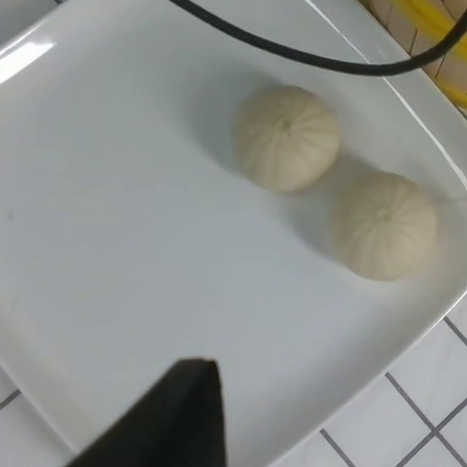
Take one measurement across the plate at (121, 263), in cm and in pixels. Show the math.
Actual size ≈ 24.2 cm
Edges: (55, 9), (350, 397)
Size in the image = √((350 - 55)² + (397 - 9)²) = 487 px
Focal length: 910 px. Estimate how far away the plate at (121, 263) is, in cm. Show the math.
Distance = focal length · actual size / size in the image = 910 · 24.2 / 487 = 45.2 cm
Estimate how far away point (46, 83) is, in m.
0.461
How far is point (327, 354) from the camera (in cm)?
43.6
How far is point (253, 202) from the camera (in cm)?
45.5
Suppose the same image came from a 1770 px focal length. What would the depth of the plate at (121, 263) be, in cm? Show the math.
Distance = focal length · actual size / size in the image = 1770 · 24.2 / 487 = 88.0 cm
